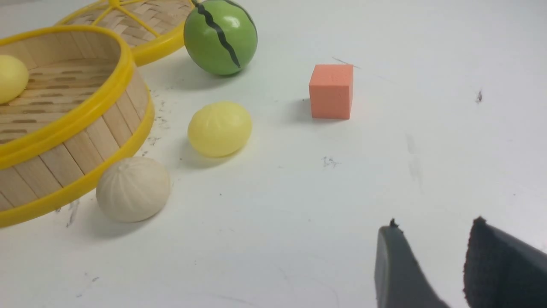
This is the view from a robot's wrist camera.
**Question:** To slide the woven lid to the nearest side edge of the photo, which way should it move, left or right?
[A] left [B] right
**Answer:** [A] left

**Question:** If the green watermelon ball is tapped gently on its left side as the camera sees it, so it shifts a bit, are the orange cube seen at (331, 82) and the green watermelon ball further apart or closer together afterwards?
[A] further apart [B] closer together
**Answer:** [B] closer together

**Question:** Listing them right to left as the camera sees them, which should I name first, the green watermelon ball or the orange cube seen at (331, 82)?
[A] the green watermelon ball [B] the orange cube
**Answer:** [B] the orange cube

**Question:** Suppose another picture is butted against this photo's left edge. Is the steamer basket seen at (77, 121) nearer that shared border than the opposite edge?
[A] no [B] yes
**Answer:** [B] yes

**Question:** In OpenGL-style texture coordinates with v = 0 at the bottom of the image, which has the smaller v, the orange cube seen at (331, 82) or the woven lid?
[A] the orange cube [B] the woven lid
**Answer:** [A] the orange cube

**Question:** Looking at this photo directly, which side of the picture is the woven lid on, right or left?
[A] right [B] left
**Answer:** [B] left

